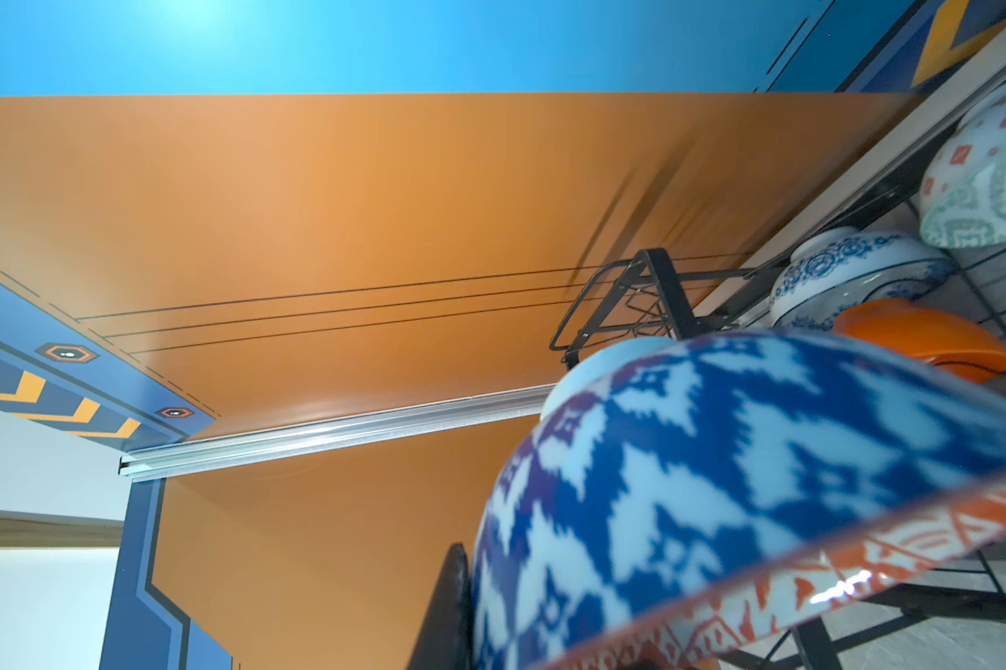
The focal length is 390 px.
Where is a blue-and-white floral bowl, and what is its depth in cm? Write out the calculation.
Location: (851, 266)
Edges: (840, 228), (866, 301)
Apparent size = sqrt((866 - 840)**2 + (301 - 228)**2) = 77 px
Physical size ~ 5.9 cm
Distance from the camera = focal length * physical size / apparent size = 390 * 5.9 / 77 = 29.9 cm
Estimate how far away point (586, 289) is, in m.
0.461
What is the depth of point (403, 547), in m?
0.700
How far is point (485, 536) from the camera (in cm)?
7.8
